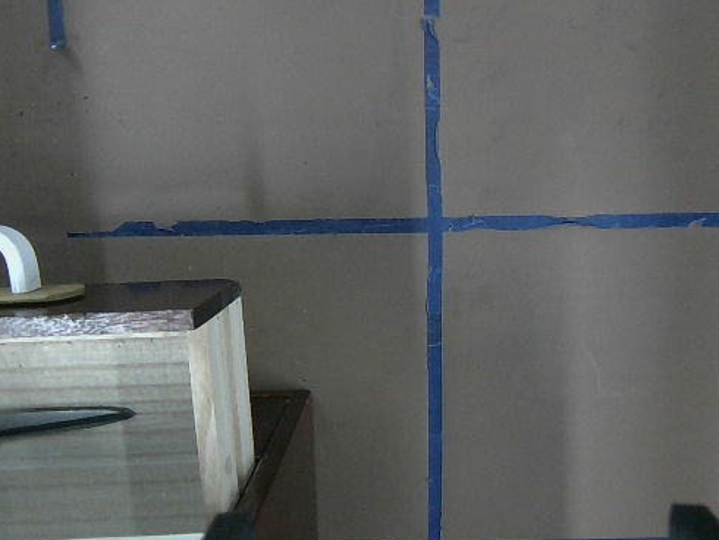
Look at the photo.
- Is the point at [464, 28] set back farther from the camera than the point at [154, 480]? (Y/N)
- Y.
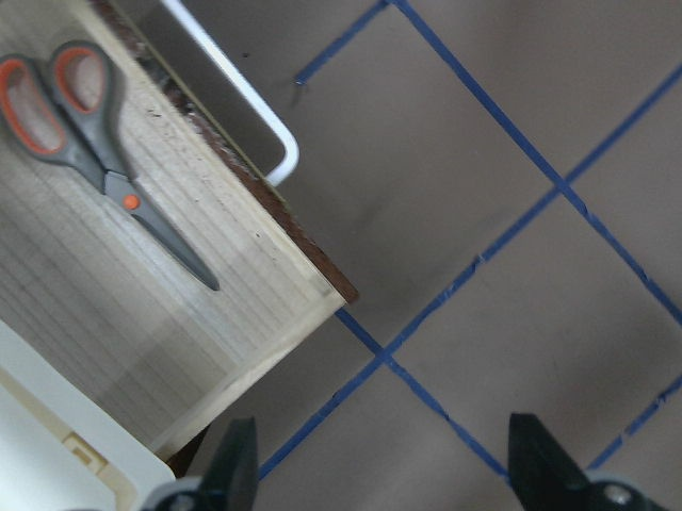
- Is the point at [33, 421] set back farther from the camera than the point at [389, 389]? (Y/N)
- N.
